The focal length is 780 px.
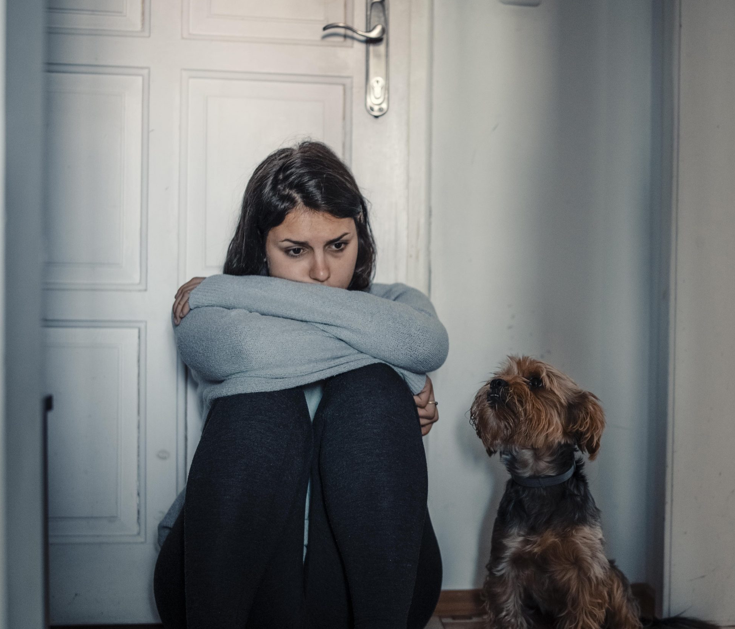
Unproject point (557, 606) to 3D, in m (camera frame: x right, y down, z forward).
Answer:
(0.37, 0.57, 1.50)

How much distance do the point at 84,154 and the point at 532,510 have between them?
4.11 ft

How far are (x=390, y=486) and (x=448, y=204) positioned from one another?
0.88m

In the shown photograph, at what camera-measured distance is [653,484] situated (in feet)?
5.99

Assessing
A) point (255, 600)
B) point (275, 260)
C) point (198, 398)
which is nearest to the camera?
point (255, 600)

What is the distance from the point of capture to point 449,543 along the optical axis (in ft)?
6.10

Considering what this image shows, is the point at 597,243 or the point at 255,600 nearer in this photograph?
the point at 255,600

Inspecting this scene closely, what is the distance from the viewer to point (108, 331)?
1831 mm

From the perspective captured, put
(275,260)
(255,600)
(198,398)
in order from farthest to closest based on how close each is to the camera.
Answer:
(198,398) > (275,260) > (255,600)

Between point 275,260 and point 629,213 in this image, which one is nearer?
point 275,260

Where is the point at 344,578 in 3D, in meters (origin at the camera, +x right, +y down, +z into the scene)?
(-0.04, 0.43, 1.27)

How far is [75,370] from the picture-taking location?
5.97 ft

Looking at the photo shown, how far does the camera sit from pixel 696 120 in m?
1.71

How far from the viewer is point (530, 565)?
1.49m

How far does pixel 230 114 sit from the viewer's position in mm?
1839

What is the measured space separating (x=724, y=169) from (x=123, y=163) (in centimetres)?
134

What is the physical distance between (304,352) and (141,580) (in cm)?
89

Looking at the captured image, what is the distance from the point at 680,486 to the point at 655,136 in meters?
0.83

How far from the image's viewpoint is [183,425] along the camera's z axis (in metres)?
1.83

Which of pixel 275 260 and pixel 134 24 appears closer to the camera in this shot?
pixel 275 260

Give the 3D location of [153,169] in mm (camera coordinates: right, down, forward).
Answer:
(-486, -329, 1835)

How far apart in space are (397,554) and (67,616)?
102cm

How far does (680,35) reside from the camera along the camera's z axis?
5.66 feet
